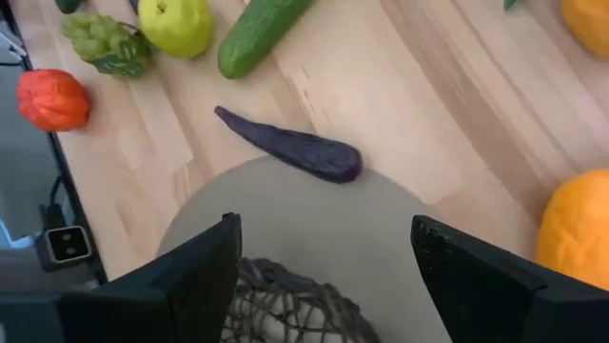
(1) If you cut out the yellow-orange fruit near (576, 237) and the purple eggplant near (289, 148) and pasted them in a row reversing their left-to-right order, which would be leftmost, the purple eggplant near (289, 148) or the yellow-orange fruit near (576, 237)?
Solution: the yellow-orange fruit
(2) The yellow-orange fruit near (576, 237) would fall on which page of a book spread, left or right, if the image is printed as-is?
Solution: right
